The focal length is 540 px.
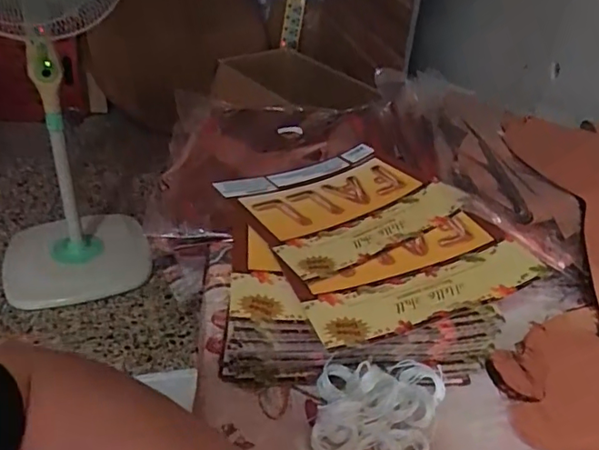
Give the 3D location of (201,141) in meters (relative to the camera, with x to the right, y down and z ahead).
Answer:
(-0.114, -0.098, 0.642)

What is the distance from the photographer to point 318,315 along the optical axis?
390 mm

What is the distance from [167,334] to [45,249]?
42.3cm

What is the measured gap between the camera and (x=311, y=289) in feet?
1.346

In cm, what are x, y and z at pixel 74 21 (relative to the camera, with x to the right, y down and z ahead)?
(-44.0, -40.2, 108.9)

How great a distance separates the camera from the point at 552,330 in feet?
1.537

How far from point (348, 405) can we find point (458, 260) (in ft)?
0.496

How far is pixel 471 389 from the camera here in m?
0.423

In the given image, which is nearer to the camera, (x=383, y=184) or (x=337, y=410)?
(x=337, y=410)

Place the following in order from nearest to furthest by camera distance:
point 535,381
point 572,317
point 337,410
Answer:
point 337,410 → point 535,381 → point 572,317

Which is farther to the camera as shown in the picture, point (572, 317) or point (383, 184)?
point (383, 184)

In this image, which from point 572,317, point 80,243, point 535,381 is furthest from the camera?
point 80,243

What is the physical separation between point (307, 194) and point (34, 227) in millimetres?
1248

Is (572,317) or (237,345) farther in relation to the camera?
(572,317)

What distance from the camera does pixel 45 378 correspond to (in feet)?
1.101

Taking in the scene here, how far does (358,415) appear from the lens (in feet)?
1.239

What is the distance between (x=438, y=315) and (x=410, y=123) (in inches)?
12.23

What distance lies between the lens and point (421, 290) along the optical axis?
41.5 cm

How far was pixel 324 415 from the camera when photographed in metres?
0.375

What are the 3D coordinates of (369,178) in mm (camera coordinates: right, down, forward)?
(72, -47, 547)

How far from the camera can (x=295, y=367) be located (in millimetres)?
412

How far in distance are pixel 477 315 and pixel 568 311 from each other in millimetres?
146

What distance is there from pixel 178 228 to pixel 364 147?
0.217 metres
